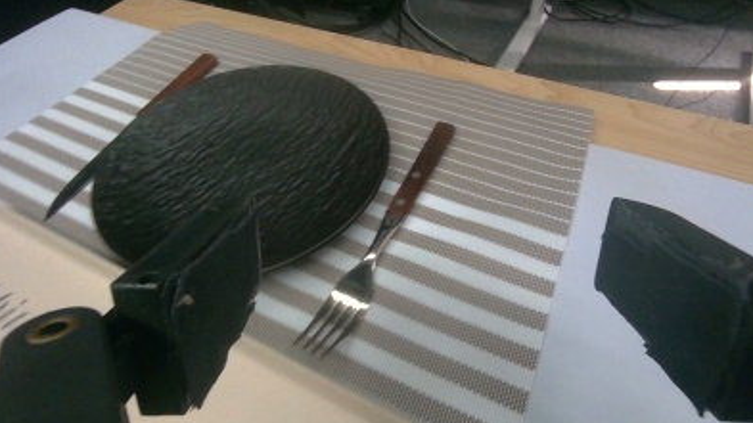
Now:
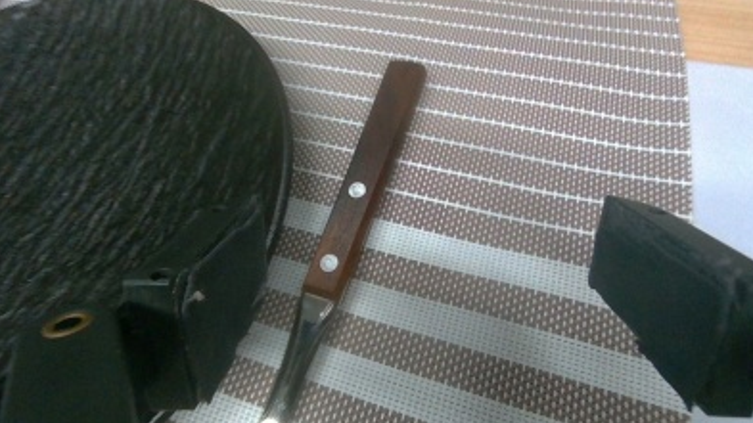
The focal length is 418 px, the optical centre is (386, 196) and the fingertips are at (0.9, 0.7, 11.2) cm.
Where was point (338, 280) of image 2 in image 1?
[403, 211]
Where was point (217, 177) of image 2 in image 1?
[348, 159]
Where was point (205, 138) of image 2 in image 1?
[342, 143]
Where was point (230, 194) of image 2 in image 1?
[356, 167]
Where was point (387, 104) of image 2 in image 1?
[435, 141]
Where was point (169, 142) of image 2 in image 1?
[322, 142]
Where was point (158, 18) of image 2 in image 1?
[320, 85]
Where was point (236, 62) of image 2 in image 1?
[362, 110]
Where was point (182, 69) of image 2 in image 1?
[331, 110]
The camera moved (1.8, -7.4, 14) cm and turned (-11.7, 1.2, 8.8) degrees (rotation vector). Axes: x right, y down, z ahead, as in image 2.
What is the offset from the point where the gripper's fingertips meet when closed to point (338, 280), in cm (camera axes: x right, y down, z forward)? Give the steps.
In image 1: (403, 211)
Lens distortion: small
Without the rotation = (403, 211) rotated by (11.7, -1.2, -8.8) degrees = (390, 123)
Shift in y = 123 - 280 = -157 px
Pixels from centre = 123 - 196 = -73 px
Depth = (focal length × move down - pixels from centre × move ahead) / shift = (418 × (-7.4) - (-73) × 14) / (-157) = (-3093.2 - (-1022)) / (-157) = -2071.2 / (-157) = 13.2 cm
Right of the camera = (x - centre x) × depth / focal length = (338 - 386) × 13.2 / 418 = -1.5 cm
Down from the camera = (y - centre y) × depth / focal length = (280 - 196) × 13.2 / 418 = 2.7 cm
From the fingertips = (right, down, depth) - fingertips = (-1.5, 2.7, 13.2) - (0.9, 0.7, 11.2) = (-2.4, 2.0, 2.0) cm
Between the fingers? no
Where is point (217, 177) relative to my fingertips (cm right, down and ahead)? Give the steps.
In image 1: (348, 159)
Lens distortion: small
Without the rotation = (348, 159) rotated by (11.7, -1.2, -8.8) degrees = (325, 78)
Shift in x = 325 - 217 = 108 px
Pixels from centre = 325 - 386 = -61 px
Depth = (focal length × move right - pixels from centre × move ahead) / shift = (418 × 1.8 - (-61) × 14) / 108 = (752.4 - (-854)) / 108 = 1606.4 / 108 = 14.9 cm
Right of the camera = (x - centre x) × depth / focal length = (217 - 386) × 14.9 / 418 = -6.0 cm
Down from the camera = (y - centre y) × depth / focal length = (177 - 196) × 14.9 / 418 = -0.7 cm
From the fingertips = (right, down, depth) - fingertips = (-6.0, -0.7, 14.9) - (0.9, 0.7, 11.2) = (-6.9, -1.4, 3.7) cm
Between the fingers? no
